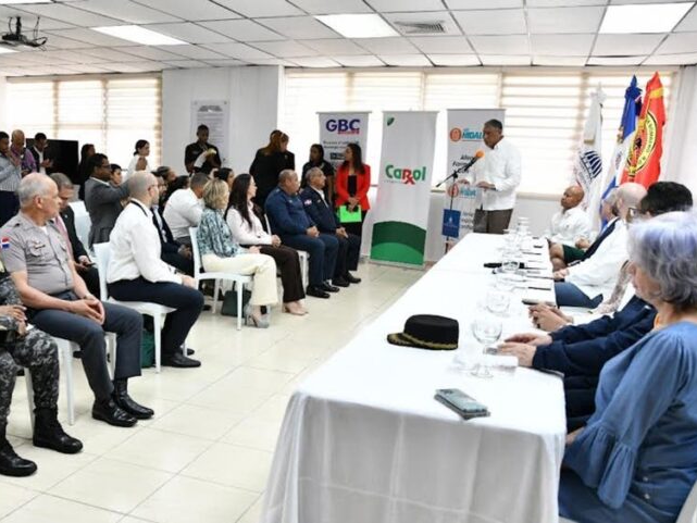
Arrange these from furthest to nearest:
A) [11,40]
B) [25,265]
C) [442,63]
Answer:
1. [442,63]
2. [11,40]
3. [25,265]

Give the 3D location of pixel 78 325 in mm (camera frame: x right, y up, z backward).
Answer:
(-1267, -302, -2796)

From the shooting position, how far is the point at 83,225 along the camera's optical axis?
497cm

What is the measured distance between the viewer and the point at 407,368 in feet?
5.95

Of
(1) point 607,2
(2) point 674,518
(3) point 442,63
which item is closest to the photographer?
(2) point 674,518

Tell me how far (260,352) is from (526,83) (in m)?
5.21

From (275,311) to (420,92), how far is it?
405 centimetres

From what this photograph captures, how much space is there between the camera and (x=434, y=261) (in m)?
7.94

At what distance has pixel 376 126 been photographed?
817 cm

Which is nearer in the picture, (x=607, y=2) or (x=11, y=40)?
(x=607, y=2)

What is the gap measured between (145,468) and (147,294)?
120 centimetres

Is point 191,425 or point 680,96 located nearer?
point 191,425

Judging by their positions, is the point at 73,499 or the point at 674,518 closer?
the point at 674,518

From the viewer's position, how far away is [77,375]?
3594 millimetres

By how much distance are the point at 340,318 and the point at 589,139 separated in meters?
3.60

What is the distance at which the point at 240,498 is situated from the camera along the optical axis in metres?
2.39

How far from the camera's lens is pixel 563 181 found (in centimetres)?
747

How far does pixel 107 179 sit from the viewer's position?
496cm

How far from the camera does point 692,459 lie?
1.46 m

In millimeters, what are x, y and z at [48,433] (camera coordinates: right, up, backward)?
(-1353, -775, -2684)

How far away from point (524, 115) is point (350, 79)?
242 cm

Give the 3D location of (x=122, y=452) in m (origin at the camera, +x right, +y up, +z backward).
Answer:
(-1.03, -0.87, -2.70)

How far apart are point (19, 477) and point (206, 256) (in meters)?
2.34
